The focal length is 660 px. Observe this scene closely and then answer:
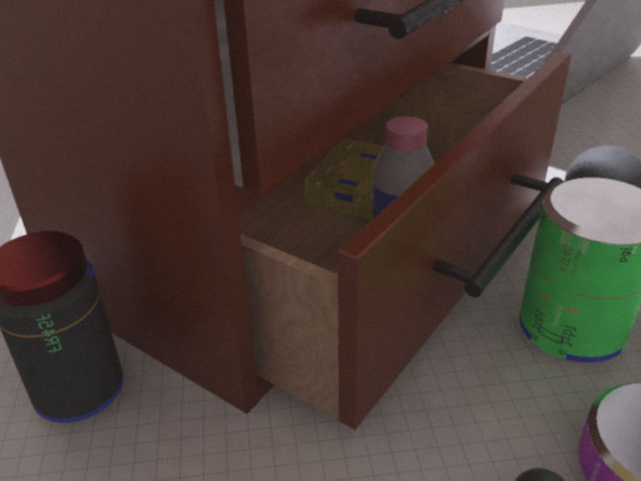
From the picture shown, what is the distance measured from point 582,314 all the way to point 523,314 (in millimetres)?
52

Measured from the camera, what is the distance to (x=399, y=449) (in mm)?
413

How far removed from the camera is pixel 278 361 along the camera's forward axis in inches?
16.59

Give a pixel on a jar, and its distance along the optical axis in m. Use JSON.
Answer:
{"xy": [54, 324], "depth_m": 0.377}

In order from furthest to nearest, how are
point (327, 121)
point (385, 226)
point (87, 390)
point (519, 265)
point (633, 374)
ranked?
point (519, 265), point (633, 374), point (87, 390), point (327, 121), point (385, 226)

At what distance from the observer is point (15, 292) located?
14.20 inches

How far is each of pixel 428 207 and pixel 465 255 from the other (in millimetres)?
103

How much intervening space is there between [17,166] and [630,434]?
1.392 ft

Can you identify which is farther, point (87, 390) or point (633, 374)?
point (633, 374)

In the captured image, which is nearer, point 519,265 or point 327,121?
point 327,121

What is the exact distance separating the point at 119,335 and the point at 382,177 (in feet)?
0.759

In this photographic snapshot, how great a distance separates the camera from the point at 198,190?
0.342 m

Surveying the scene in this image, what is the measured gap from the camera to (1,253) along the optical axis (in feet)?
1.265

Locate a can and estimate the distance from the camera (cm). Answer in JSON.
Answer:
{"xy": [590, 268], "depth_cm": 41.7}

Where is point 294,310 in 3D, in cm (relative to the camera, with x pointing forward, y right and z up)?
(38.4, -1.5, -4.1)

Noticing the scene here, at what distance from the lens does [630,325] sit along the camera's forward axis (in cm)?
45.5

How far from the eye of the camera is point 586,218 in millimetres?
418

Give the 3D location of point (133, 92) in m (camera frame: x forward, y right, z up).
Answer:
(0.332, -0.096, 0.076)

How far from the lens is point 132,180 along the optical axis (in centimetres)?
37.5
